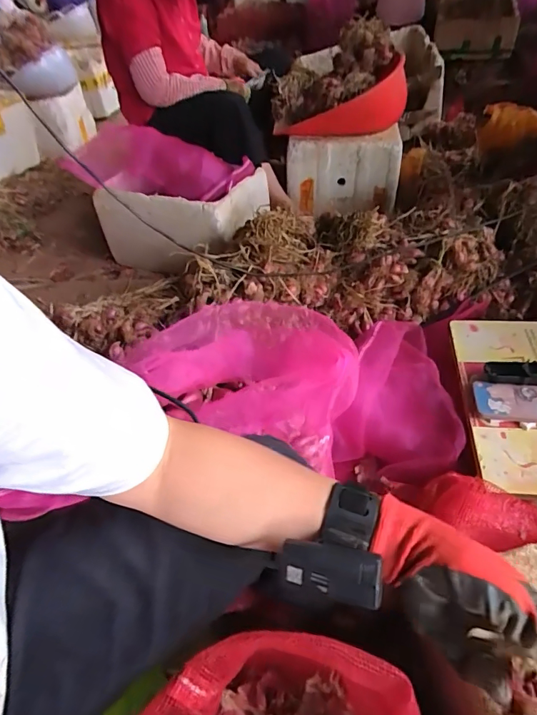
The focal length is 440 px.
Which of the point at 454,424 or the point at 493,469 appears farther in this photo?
the point at 454,424

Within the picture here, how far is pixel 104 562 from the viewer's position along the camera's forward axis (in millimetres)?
382

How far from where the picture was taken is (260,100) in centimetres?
157.4

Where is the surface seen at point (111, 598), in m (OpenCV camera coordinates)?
(-0.133, 0.203, 0.375)

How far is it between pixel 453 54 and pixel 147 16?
1752 millimetres

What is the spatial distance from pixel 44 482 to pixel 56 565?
14.2 centimetres

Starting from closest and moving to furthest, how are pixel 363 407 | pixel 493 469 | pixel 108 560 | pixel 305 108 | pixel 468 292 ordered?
pixel 108 560 → pixel 493 469 → pixel 363 407 → pixel 468 292 → pixel 305 108

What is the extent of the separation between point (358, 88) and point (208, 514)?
1.43 meters

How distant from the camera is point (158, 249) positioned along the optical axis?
145.6cm

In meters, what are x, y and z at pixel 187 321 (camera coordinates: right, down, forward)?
(-0.197, -0.088, 1.084)

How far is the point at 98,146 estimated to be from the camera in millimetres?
1372

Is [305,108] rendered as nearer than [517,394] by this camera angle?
No

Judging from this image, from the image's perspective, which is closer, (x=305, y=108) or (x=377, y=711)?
(x=377, y=711)

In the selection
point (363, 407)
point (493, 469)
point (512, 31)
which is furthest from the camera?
point (512, 31)

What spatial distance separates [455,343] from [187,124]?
111.5cm

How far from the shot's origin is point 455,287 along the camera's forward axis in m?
1.02

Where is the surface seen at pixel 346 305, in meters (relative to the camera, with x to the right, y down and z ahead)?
(0.186, -0.125, 1.056)

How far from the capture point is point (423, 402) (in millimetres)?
815

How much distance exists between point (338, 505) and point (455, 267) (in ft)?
2.71

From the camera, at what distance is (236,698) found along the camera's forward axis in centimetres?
47.1

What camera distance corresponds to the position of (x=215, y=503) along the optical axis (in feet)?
1.11

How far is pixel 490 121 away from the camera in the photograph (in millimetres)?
1834

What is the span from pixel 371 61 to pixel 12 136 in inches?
59.85
